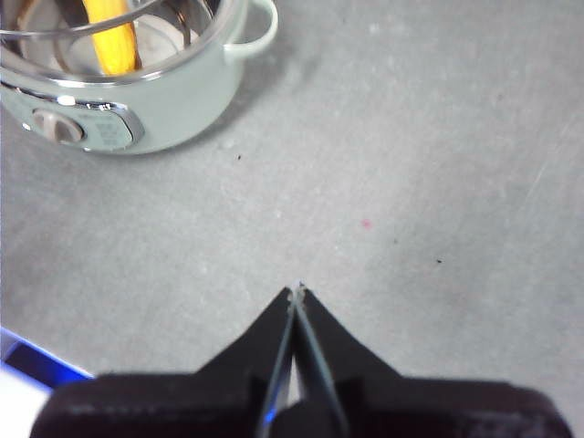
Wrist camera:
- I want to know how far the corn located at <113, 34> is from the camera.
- 14.5 in.
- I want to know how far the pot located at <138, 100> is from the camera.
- 13.3 in.
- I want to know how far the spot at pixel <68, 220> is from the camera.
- 16.1 in.
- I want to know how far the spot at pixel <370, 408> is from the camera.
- 2.1 in.
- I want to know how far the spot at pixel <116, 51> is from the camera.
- 14.7 in.
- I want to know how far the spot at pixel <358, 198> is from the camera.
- 18.3 in.
